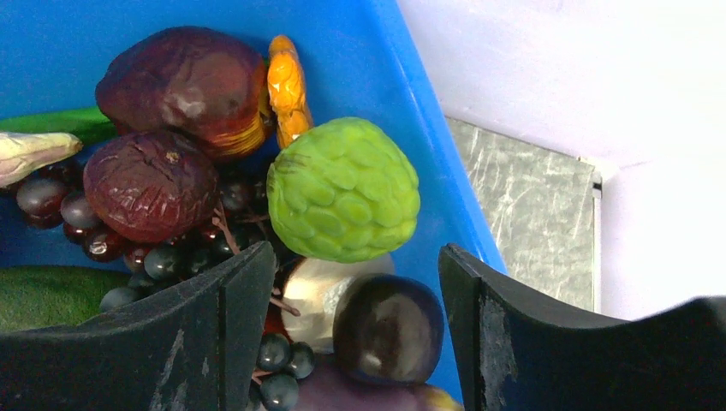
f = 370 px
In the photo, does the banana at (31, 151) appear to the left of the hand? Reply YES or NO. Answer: YES
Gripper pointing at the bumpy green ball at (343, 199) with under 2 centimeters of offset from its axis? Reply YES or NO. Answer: YES
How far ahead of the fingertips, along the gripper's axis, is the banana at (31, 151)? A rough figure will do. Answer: 5 centimeters
